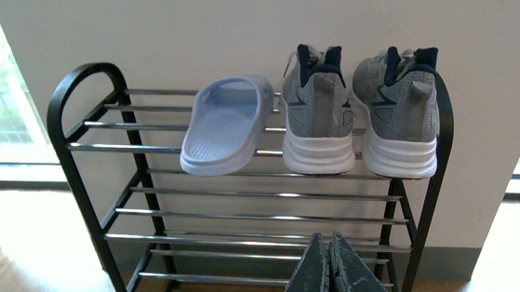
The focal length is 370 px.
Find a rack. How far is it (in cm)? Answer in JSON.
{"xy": [162, 228], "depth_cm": 79.0}
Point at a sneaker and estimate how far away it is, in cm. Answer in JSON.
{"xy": [314, 107], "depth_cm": 36.2}
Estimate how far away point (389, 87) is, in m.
0.373
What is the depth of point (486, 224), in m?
0.805
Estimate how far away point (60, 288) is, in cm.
92.4
